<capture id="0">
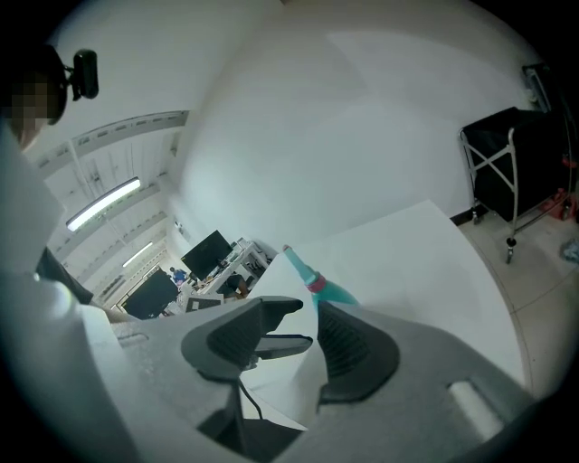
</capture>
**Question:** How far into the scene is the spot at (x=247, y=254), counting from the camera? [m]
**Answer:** 1.70

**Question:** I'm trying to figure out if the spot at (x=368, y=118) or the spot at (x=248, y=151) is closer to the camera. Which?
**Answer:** spot at (x=368, y=118)

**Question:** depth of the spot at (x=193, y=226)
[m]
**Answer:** 2.26

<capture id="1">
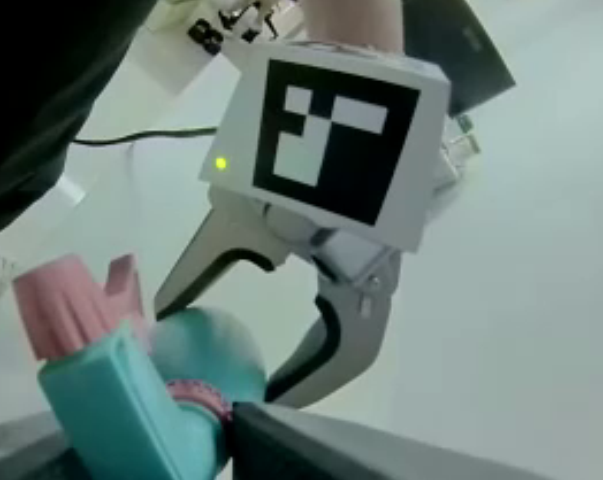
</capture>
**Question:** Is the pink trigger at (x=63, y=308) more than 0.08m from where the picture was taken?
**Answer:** nope

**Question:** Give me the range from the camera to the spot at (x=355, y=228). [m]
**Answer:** 0.13

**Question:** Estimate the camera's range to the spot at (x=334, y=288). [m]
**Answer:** 0.18

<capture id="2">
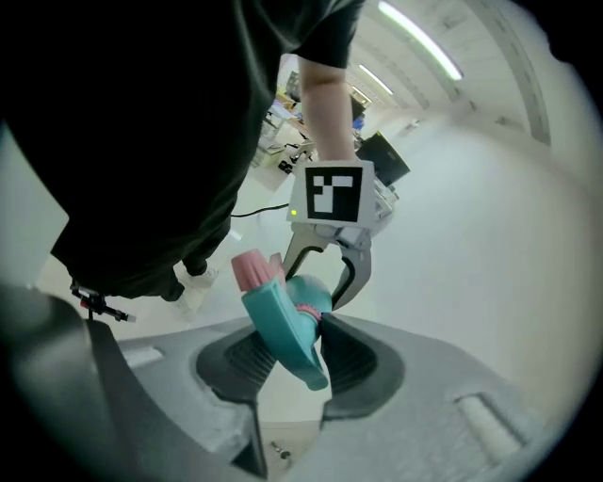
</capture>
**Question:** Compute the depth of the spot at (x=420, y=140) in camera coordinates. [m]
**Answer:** 1.58

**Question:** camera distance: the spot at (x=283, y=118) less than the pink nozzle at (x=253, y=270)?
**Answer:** nope

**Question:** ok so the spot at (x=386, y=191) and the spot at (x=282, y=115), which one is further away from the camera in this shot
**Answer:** spot at (x=386, y=191)

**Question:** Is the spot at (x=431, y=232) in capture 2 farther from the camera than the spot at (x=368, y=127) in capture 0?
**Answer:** yep

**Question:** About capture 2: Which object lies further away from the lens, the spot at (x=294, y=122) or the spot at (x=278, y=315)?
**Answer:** spot at (x=294, y=122)

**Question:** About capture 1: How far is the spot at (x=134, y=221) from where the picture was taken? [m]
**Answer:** 0.34

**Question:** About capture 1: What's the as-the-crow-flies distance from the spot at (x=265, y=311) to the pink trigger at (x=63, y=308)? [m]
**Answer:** 0.41

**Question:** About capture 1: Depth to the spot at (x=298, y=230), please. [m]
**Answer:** 0.16

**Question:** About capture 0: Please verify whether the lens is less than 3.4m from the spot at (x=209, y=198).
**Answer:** yep

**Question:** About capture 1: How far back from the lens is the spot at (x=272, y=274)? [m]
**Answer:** 0.49

